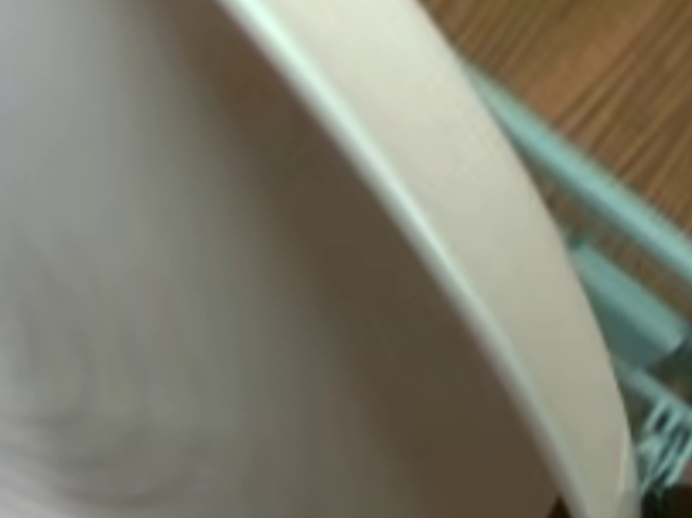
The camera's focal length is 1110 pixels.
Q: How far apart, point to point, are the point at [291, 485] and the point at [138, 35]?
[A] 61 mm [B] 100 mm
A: [A] 61 mm
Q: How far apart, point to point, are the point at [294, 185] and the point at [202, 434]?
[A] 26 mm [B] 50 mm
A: [B] 50 mm
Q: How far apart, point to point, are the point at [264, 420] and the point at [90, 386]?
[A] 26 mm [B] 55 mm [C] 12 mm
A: [A] 26 mm
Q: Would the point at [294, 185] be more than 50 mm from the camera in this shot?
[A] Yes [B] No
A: [A] Yes
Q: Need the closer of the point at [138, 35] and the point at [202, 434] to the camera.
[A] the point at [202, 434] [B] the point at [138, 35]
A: [B] the point at [138, 35]
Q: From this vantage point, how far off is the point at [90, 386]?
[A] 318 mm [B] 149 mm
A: [B] 149 mm
